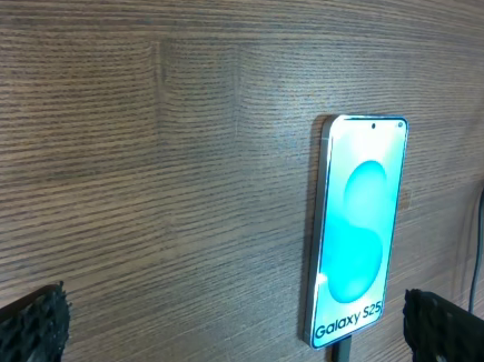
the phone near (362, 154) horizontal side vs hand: Right.
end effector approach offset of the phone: 12.2 cm.
